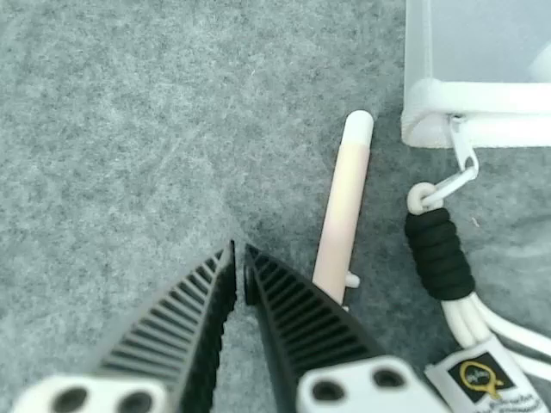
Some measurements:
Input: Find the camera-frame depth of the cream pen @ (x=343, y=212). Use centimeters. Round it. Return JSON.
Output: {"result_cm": 16}
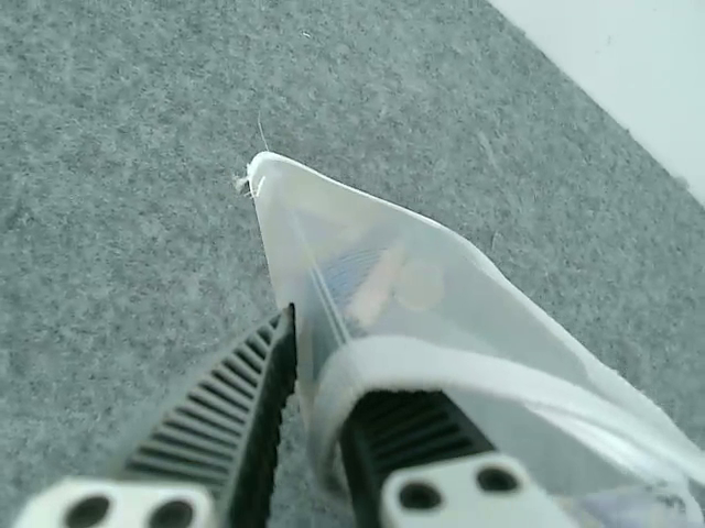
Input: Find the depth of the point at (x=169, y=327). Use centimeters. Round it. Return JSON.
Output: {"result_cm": 25}
